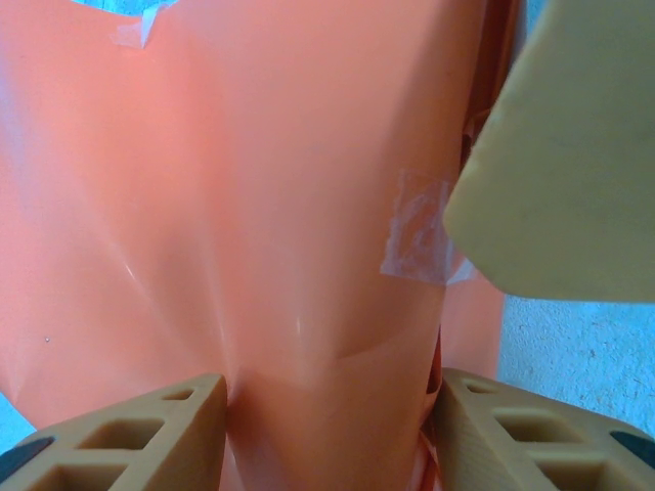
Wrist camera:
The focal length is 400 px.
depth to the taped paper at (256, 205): 91 mm
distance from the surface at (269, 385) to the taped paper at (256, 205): 39 mm
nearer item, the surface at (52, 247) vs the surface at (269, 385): The surface at (269, 385)
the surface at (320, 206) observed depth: 82 mm
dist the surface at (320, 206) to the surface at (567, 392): 94 mm
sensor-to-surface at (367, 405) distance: 78 mm
